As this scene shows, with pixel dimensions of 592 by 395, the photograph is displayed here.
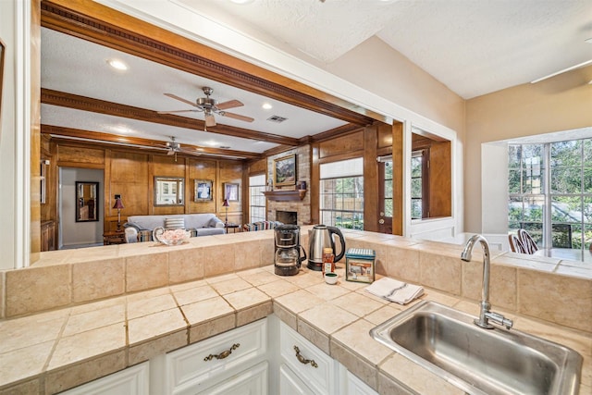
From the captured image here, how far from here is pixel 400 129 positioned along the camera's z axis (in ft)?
8.38

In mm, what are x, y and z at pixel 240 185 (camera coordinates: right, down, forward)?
(-1927, -421, 8016)

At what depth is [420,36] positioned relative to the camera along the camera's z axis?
2.21 metres

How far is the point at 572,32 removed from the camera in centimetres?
209

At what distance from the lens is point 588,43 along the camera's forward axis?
2135 millimetres

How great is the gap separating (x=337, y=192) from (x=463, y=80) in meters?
2.41

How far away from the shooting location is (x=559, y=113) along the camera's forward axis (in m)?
2.63

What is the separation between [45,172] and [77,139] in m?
0.94

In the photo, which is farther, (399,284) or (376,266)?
(376,266)

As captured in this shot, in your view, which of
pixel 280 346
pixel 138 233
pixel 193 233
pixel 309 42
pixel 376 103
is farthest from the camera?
pixel 193 233

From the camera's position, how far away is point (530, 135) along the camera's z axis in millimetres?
2824

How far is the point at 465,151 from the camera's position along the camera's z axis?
3418 mm

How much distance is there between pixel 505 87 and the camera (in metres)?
3.02

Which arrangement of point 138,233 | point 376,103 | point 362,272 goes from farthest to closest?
point 138,233, point 376,103, point 362,272

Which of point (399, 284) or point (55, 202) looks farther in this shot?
point (55, 202)

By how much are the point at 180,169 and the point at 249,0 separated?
6.51 meters

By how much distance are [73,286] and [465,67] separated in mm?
3854

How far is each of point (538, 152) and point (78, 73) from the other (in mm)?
5887

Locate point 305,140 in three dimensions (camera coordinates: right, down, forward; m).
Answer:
(0.21, -1.23, 4.89)

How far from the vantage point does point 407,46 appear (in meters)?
2.38

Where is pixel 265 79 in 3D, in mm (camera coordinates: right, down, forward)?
(-223, -852, 1647)

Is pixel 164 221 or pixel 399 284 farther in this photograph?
pixel 164 221

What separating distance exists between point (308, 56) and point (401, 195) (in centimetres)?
171
